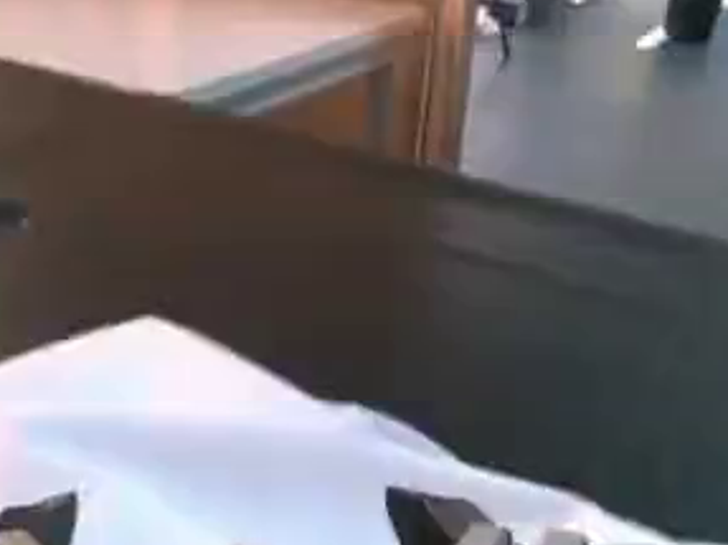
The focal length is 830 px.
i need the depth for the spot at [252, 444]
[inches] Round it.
13
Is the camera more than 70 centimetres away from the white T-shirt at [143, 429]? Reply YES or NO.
NO
